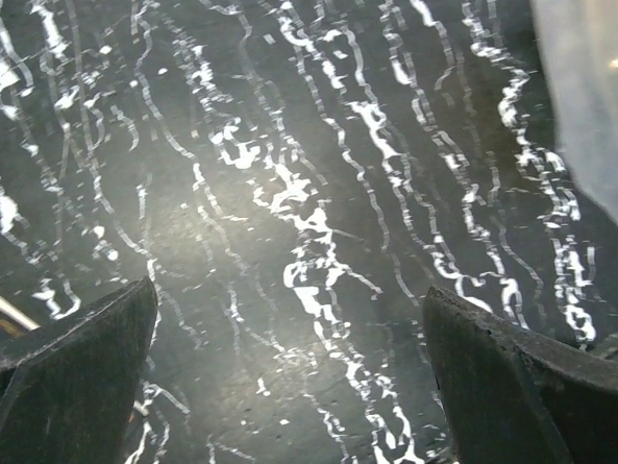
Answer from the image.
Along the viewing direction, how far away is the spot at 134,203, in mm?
The spot at 134,203 sits about 363 millimetres away.
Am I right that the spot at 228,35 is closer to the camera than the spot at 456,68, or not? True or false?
true
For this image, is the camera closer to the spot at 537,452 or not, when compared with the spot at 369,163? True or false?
true
